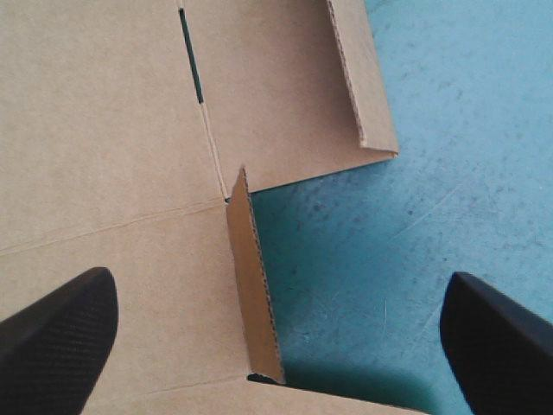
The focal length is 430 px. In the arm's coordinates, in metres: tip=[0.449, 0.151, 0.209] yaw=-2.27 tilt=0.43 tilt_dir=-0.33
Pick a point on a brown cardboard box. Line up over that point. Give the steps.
Brown cardboard box: at (119, 169)
Spot straight below the gripper: (312, 251)
Error right in the picture ≈ -0.122 m
Error up in the picture ≈ 0.047 m
Picture right, in the arm's axes = (cos(yaw), sin(yaw)) = (cos(-2.27), sin(-2.27)) = (-0.644, -0.765)
Picture up, in the arm's axes = (-sin(yaw), cos(yaw)) = (0.765, -0.644)
Move = error right × picture right + error up × picture up = -0.122 × (-0.644, -0.765) + 0.047 × (0.765, -0.644) = (0.115, 0.063) m
New position = tip + move = (0.449, 0.151) + (0.115, 0.063) = (0.564, 0.214) m
Length of the move = √(0.115² + 0.063²) = 0.131 m
Already lined up (within 0.02 m)? 0.131 ≥ 0.02, so no
